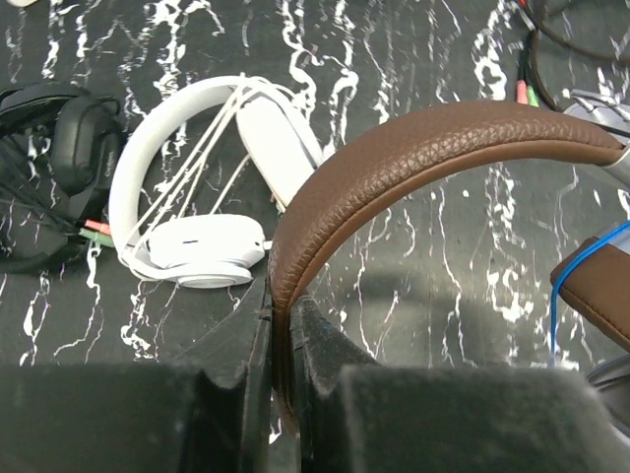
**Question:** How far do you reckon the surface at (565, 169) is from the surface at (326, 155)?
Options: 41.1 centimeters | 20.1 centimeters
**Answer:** 20.1 centimeters

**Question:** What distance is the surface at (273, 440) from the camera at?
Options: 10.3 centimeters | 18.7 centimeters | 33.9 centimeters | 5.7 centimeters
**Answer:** 33.9 centimeters

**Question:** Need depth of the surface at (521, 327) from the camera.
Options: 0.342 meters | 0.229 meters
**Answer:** 0.342 meters

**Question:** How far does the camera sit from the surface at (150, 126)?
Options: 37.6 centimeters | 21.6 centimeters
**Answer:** 37.6 centimeters

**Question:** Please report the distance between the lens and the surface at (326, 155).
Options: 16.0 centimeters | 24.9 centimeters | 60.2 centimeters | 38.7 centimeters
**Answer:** 38.7 centimeters

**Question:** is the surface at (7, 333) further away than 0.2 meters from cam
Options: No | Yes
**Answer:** Yes

